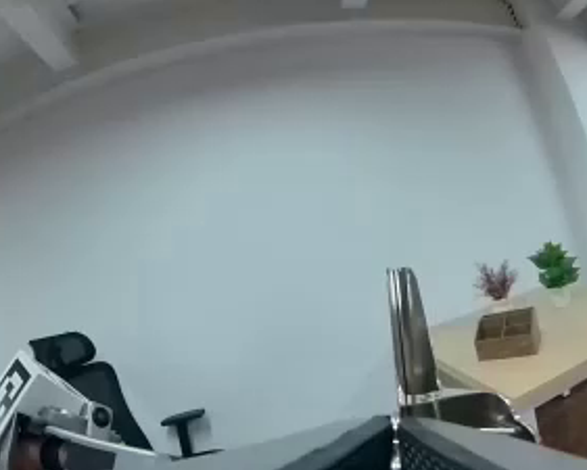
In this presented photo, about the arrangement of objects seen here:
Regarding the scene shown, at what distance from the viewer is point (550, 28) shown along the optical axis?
1.562 metres

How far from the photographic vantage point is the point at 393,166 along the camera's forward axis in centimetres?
167.1

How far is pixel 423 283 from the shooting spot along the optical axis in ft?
5.092

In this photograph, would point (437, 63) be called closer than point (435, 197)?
No

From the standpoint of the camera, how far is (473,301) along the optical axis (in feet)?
4.989

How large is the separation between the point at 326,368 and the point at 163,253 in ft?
3.263

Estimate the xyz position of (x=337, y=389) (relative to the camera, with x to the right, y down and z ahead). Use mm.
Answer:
(187, 777, 1485)

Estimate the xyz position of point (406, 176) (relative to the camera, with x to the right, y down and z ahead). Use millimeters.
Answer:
(606, -335, 1660)

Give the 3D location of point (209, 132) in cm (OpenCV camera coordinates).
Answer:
(-46.1, -54.3, 174.3)

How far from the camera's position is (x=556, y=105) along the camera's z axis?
1598mm

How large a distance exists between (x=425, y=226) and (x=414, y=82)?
92.7 centimetres

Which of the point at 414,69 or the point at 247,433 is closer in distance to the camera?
the point at 247,433

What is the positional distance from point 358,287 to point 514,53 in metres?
2.113

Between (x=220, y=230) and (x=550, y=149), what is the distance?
2.177 metres

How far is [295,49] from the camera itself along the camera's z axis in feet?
5.960

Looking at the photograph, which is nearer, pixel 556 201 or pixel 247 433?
pixel 247 433

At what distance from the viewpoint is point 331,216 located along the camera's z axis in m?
1.636

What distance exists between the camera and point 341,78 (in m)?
1.775

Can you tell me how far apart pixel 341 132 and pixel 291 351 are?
3.889ft

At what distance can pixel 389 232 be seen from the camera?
160.7 centimetres

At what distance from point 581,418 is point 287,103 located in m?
2.429
